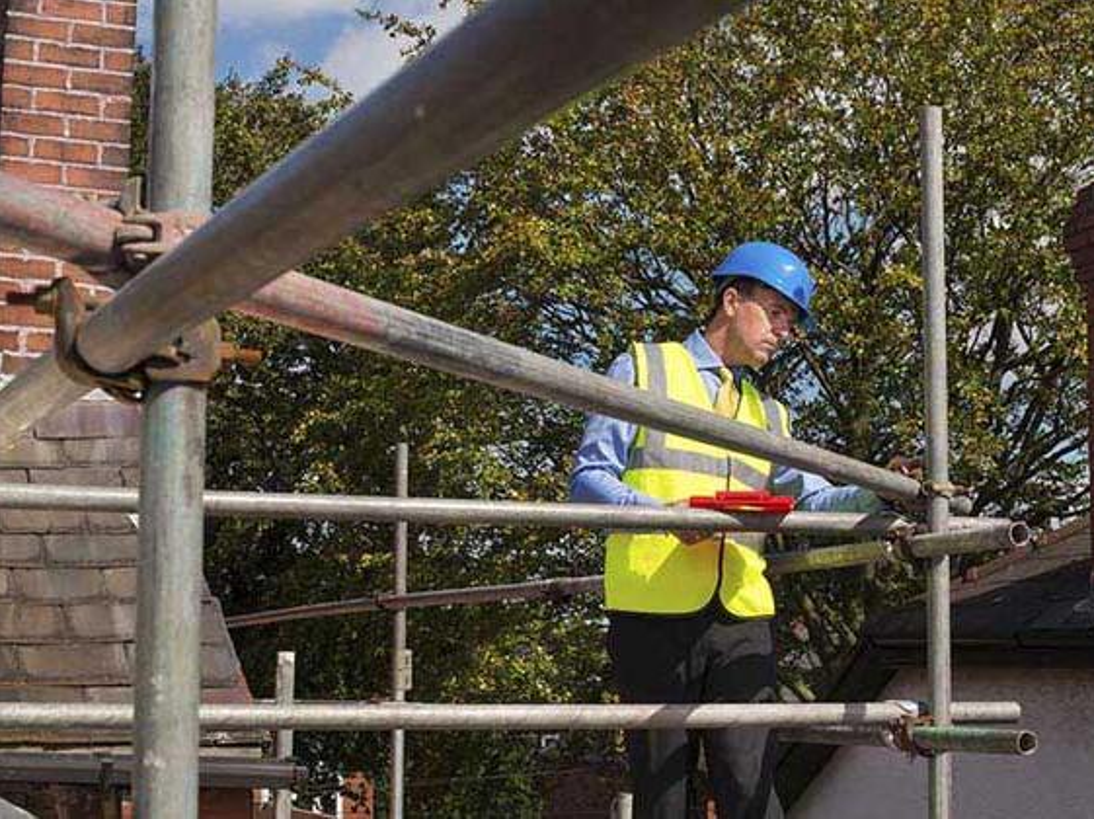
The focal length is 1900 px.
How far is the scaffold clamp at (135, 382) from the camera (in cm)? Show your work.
Edges: (29, 294), (229, 349)
True span ≈ 20.3 cm
Apparent span = √((229 − 29)² + (349 − 294)²) = 207 px
Depth = focal length × true span ÷ apparent span = 1900 × 20.3 ÷ 207 = 186.3 cm
